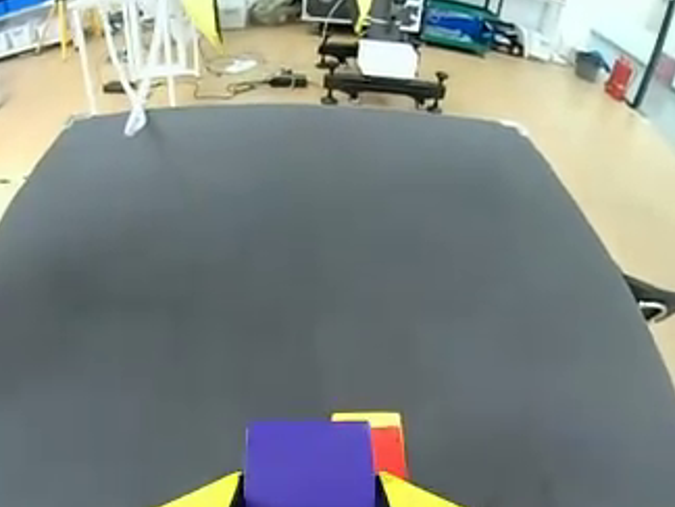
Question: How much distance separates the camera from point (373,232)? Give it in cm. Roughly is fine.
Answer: roughly 40 centimetres

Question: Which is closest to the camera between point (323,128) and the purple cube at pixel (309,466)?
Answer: the purple cube at pixel (309,466)

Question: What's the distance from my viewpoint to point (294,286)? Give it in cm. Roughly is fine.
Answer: roughly 35 centimetres

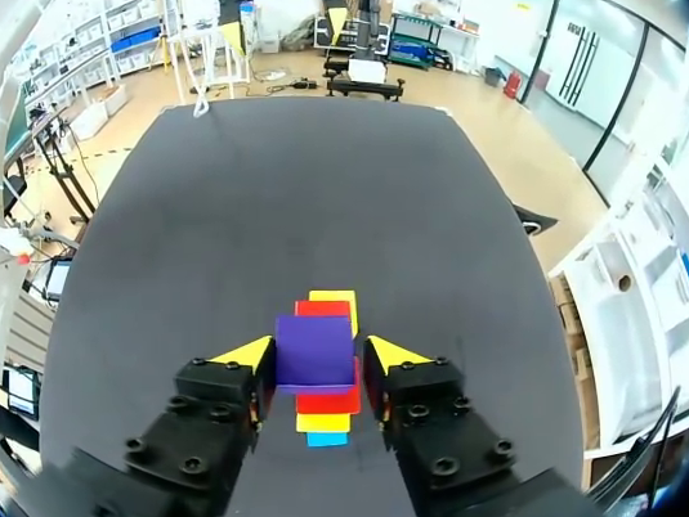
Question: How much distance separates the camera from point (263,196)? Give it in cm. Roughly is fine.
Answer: roughly 34 centimetres

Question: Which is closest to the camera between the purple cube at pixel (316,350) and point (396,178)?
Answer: the purple cube at pixel (316,350)

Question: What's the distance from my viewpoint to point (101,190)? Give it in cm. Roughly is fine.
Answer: roughly 132 centimetres

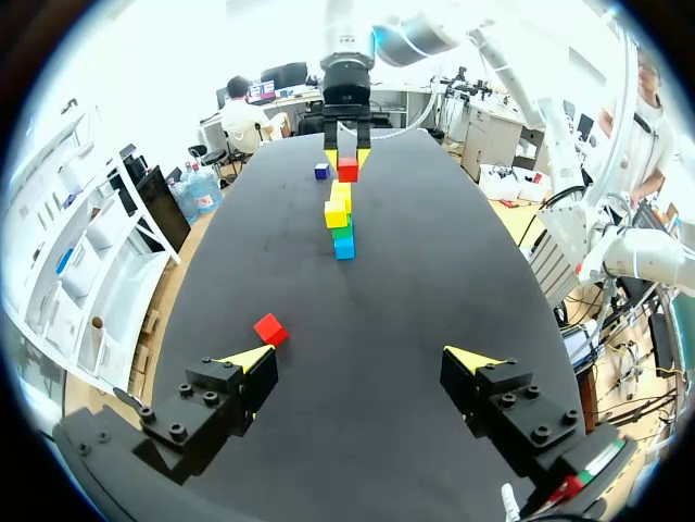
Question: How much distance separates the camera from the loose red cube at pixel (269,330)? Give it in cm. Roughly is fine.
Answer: roughly 27 centimetres

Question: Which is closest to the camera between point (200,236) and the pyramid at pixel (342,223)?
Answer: the pyramid at pixel (342,223)

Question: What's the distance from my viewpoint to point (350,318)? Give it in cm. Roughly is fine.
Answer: roughly 31 centimetres

